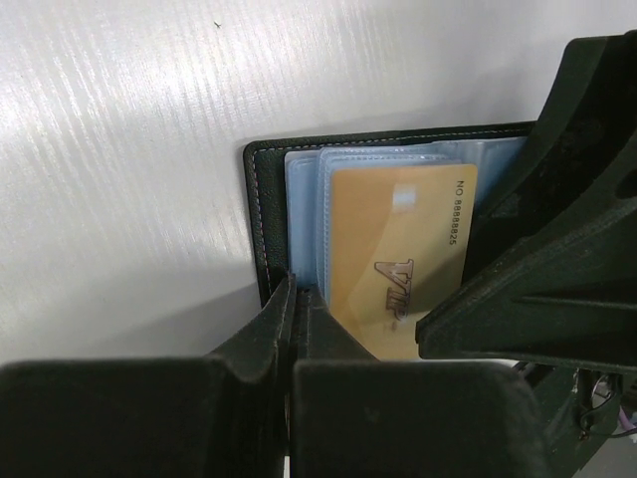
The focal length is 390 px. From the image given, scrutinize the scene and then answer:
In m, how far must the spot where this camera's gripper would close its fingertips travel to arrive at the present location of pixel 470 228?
0.069

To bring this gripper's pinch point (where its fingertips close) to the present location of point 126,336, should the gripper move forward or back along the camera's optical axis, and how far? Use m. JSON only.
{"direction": "back", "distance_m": 0.025}

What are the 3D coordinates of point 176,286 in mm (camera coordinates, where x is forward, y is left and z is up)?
(130, 48, -14)

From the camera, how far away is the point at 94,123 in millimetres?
110

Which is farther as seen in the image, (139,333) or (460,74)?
(460,74)

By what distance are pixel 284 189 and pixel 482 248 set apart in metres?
0.080

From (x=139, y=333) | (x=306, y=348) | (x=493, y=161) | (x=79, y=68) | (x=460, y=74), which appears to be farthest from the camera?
(x=460, y=74)

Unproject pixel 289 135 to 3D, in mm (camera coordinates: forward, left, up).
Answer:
(142, 12, 39)

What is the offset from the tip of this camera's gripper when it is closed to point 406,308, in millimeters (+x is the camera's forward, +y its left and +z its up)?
(5, -40, -7)

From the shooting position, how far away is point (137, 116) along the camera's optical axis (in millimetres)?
115

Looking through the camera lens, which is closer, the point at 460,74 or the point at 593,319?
the point at 593,319

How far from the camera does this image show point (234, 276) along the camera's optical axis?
0.460ft

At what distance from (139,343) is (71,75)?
82 millimetres

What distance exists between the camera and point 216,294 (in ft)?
0.452

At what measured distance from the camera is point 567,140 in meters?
0.138

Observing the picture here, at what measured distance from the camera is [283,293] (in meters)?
0.128

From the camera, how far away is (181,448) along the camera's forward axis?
0.106 ft

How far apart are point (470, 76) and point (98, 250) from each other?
175 mm

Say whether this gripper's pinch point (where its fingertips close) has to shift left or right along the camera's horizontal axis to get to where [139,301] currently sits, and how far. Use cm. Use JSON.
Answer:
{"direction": "left", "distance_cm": 5.2}

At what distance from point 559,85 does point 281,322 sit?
0.445ft

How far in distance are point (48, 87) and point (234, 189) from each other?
0.191ft

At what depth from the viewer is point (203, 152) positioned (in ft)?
0.418

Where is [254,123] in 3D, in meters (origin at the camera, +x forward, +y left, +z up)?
(0.134, 0.023, 0.041)

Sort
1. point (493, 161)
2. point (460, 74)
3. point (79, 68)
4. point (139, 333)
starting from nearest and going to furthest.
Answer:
1. point (79, 68)
2. point (139, 333)
3. point (493, 161)
4. point (460, 74)

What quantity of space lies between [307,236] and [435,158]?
2.19 inches

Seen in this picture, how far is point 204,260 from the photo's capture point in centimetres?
13.4

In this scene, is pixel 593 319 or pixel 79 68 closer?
pixel 79 68
